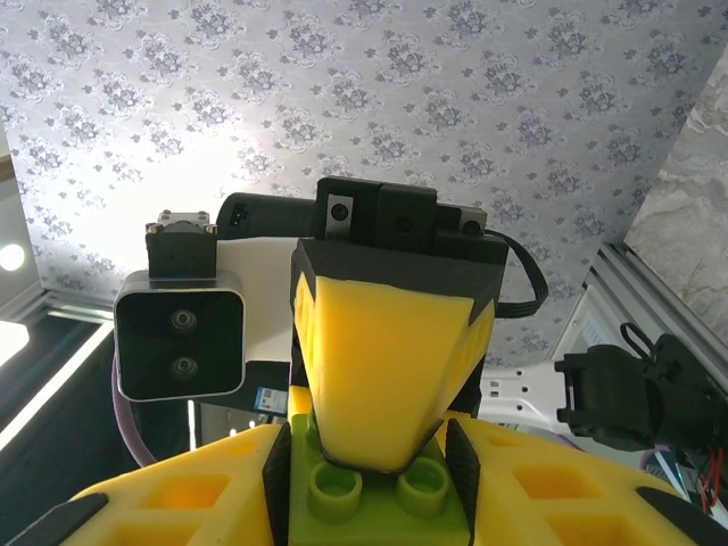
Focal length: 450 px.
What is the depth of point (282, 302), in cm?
17.6
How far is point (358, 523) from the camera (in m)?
0.07
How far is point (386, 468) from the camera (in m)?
0.08
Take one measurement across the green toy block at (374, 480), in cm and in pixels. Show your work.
Actual span ≈ 2.9 cm
Opposite edges: (291, 480), (451, 480)
Span in the image = 451 - 291 = 160 px
